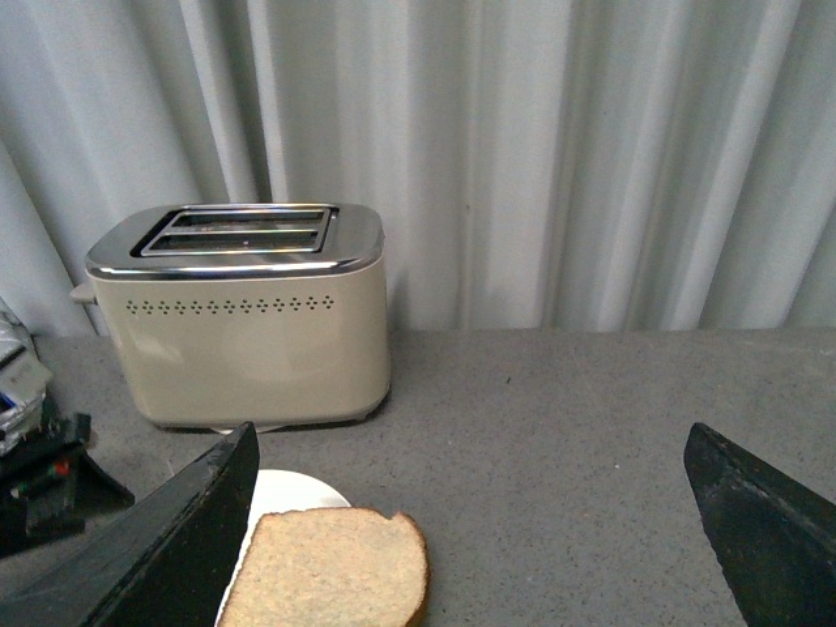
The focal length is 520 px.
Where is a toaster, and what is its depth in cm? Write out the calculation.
Pixel: (244, 310)
Edge pixels: (105, 320), (385, 313)
Size in the image = √((385 − 105)² + (320 − 313)²) = 280 px
Physical size ≈ 23.8 cm
Distance = focal length × physical size / size in the image = 520 × 23.8 / 280 = 44.2 cm
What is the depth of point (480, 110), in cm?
58.2
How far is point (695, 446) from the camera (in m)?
0.097
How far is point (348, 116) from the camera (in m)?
0.595
